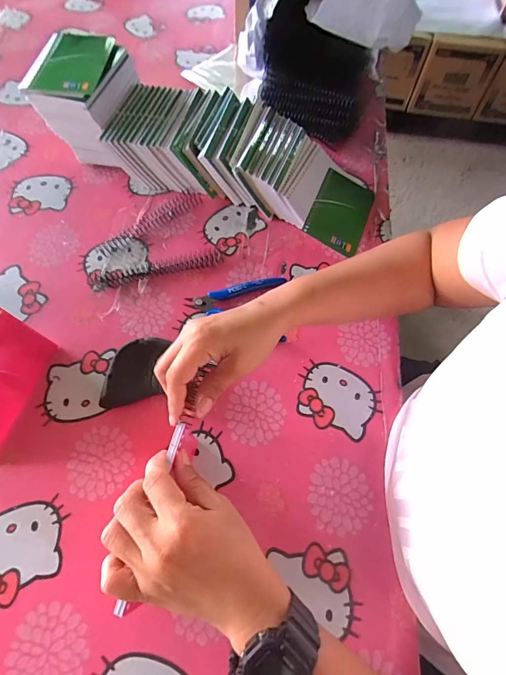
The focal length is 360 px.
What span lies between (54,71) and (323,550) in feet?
2.046

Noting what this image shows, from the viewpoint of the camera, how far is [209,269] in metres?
0.450

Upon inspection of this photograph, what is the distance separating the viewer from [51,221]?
0.478 metres

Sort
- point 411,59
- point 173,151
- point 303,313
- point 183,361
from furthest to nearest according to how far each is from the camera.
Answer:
point 411,59 > point 173,151 > point 303,313 > point 183,361

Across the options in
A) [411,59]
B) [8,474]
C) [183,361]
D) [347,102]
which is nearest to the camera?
[183,361]

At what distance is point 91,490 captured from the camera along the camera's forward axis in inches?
13.31

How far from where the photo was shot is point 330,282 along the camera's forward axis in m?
0.328

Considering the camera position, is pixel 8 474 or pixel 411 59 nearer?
pixel 8 474

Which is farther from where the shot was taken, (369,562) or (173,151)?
(173,151)

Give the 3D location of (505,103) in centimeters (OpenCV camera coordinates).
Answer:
(120.8, -111.9, 170.8)

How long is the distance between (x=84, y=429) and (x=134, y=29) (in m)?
0.769

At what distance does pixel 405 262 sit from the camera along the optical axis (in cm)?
35.4

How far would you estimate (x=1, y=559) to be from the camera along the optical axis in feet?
1.020

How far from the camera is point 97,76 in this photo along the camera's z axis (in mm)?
449

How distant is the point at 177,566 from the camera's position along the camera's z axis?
0.223 m

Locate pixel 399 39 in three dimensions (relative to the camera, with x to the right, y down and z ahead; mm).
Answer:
(222, -453, 542)

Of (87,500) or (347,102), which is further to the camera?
(347,102)

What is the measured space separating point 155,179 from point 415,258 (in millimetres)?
358

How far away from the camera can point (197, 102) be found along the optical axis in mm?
496

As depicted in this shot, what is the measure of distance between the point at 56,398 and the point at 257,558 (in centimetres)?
26.2

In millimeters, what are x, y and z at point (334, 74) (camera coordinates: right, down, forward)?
(138, -446, 605)

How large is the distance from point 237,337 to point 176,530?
0.140 metres

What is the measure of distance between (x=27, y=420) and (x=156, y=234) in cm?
26.8
